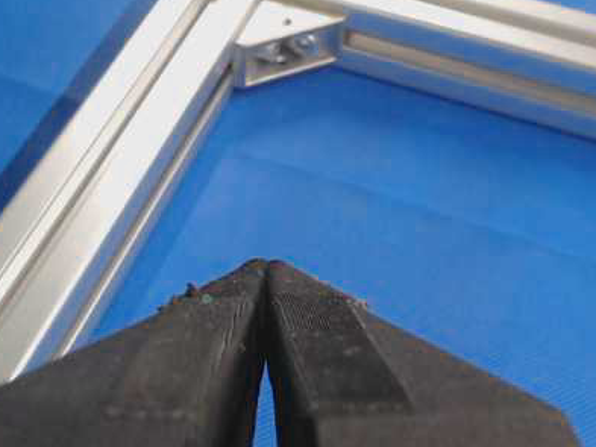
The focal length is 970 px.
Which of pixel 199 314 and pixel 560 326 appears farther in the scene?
pixel 560 326

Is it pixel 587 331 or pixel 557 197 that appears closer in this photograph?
pixel 587 331

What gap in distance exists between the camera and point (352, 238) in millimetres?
298

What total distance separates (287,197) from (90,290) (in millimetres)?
80

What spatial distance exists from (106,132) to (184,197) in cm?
3.3

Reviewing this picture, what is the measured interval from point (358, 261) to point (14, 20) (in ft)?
0.53

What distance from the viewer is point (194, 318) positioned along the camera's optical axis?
0.367 feet

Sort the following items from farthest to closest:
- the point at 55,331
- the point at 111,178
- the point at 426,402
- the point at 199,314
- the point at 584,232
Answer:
the point at 584,232 > the point at 111,178 > the point at 55,331 > the point at 199,314 > the point at 426,402

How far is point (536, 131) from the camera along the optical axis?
34.0cm

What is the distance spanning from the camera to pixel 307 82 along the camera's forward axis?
34.5cm

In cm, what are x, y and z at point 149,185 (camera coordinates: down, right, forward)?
(-1.1, -4.3, 27.6)

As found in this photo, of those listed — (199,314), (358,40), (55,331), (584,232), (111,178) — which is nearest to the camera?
(199,314)

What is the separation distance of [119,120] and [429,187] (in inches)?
4.02

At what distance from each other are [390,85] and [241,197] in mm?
79

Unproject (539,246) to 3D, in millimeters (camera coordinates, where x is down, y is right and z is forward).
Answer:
(7, 75, 304)

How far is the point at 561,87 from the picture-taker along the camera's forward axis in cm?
33.4

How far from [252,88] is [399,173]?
6.2 centimetres

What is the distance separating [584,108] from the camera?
332mm

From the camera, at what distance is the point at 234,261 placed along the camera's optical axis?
0.29 metres

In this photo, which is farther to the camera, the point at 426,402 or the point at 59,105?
the point at 59,105

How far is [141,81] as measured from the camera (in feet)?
0.99

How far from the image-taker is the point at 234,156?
12.44 inches

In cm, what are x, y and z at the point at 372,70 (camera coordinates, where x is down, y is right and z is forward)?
(-5.4, 2.6, 34.7)
